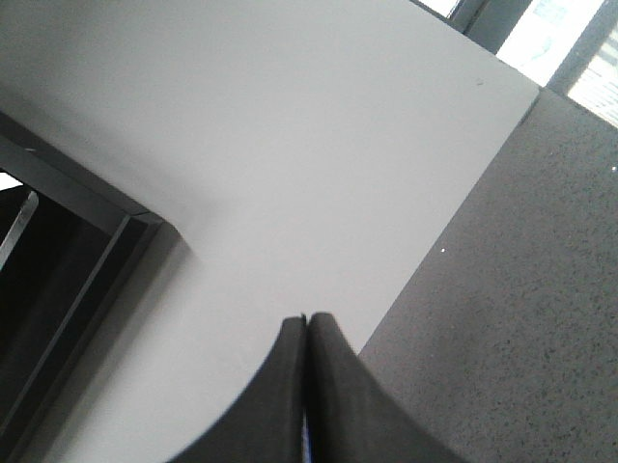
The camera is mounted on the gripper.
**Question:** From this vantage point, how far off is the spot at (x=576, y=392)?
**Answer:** 0.229 meters.

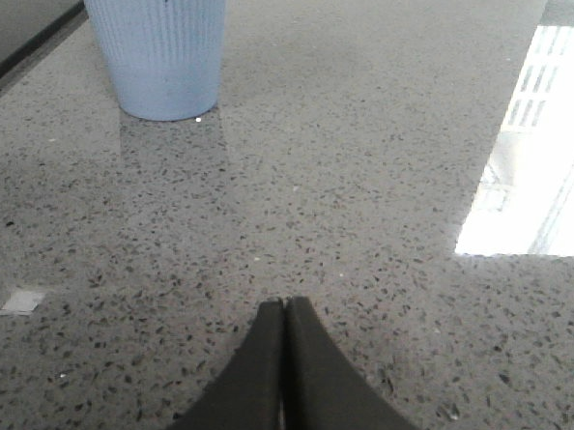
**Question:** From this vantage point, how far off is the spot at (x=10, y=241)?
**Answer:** 0.179 meters.

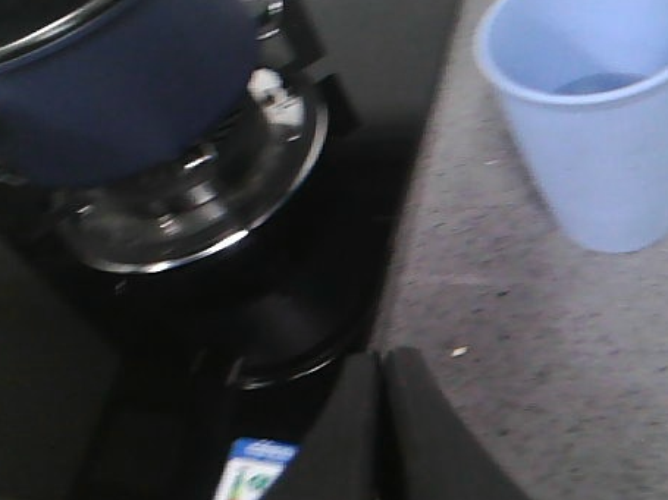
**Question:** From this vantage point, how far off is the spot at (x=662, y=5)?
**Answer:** 0.271 meters.

